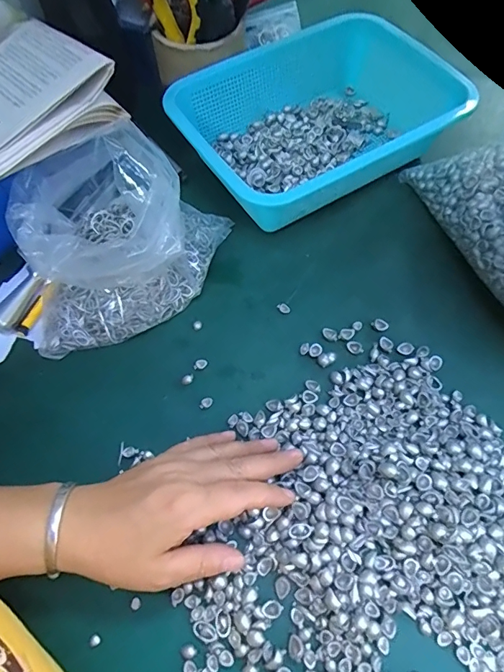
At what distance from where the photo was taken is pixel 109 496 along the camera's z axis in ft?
0.926

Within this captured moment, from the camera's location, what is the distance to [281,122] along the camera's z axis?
1.613ft

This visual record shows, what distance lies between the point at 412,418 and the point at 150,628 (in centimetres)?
23.5

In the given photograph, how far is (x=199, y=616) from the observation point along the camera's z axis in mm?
289

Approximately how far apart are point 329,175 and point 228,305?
0.462 ft

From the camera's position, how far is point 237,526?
0.313 meters

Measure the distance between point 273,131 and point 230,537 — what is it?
405mm

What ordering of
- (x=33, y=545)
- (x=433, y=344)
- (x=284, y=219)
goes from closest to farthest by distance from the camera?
(x=33, y=545) < (x=433, y=344) < (x=284, y=219)

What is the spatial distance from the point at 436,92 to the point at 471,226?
17.2cm

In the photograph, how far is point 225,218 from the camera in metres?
0.445

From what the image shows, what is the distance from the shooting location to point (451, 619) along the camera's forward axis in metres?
0.281

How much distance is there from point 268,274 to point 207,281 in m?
0.058

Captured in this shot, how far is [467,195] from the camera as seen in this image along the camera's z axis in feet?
1.293

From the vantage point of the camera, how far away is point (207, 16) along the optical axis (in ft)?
1.319

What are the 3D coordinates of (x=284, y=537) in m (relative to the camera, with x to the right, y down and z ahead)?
(0.022, 0.139, 0.307)

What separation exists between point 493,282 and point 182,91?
1.074ft

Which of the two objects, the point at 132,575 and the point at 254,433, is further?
the point at 254,433

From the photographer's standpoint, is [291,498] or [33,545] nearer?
[33,545]

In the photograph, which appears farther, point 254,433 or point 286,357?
point 286,357

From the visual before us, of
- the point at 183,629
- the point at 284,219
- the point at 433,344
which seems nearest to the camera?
the point at 183,629

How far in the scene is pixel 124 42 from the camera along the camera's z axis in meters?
0.453

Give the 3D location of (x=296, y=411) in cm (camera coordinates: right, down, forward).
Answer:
(3.5, 5.9, 35.1)

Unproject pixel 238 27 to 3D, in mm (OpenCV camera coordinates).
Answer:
(-13, -306, 442)
